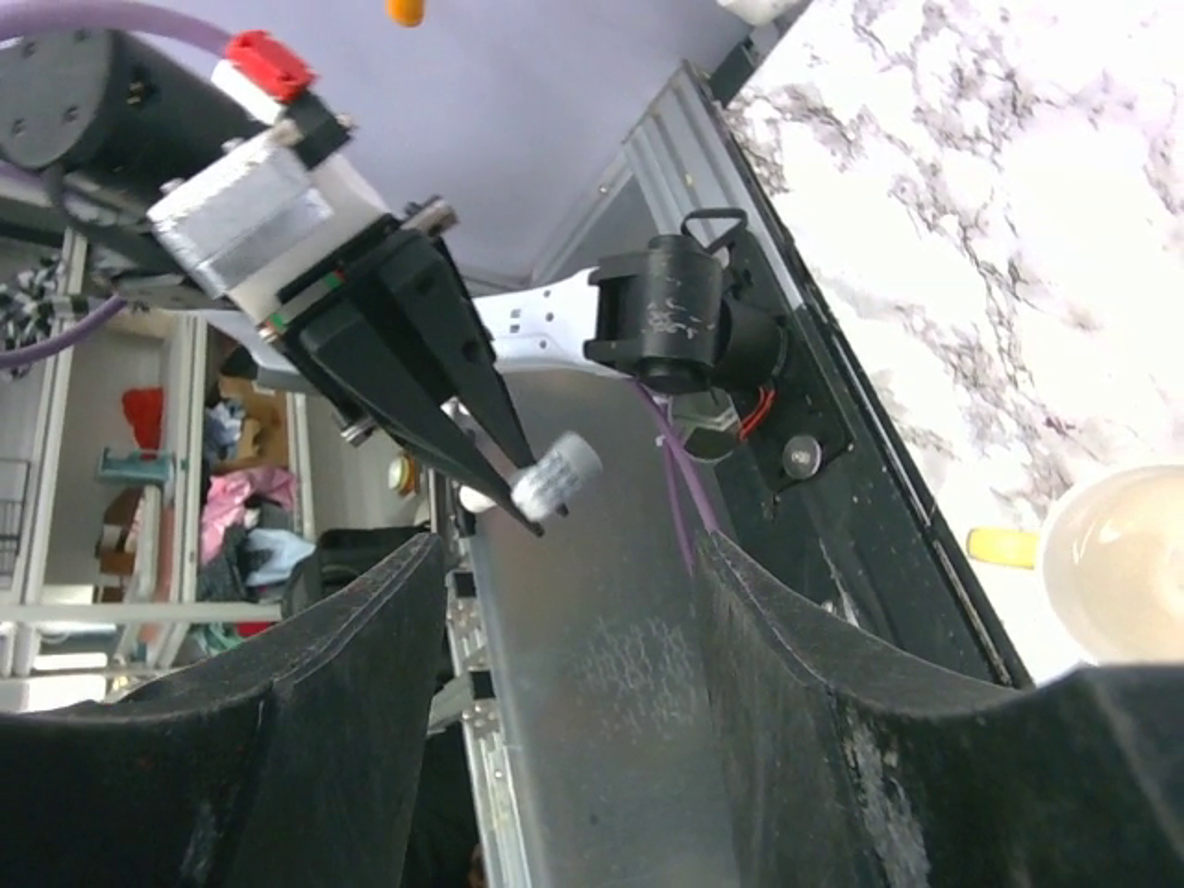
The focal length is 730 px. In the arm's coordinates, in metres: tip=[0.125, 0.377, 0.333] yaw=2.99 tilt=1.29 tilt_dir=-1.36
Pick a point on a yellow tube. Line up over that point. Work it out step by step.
Yellow tube: pixel (1001, 546)
Going straight down, the gripper lands at: (1033, 576)
Offset right in the image ≈ -0.009 m
Offset up in the image ≈ 0.012 m
Image right, in the arm's axes = (cos(yaw), sin(yaw)) = (cos(2.99), sin(2.99)) = (-0.989, 0.151)
Image up, in the arm's axes = (-sin(yaw), cos(yaw)) = (-0.151, -0.989)
Move = offset right × image right + offset up × image up = -0.009 × (-0.989, 0.151) + 0.012 × (-0.151, -0.989) = (0.007, -0.013) m
New position = tip + move = (0.125, 0.377) + (0.007, -0.013) = (0.132, 0.364) m
Distance to move = √(0.007² + (-0.013)²) = 0.015 m
Lined up already (within 0.02 m)? 0.015 < 0.02, so yes
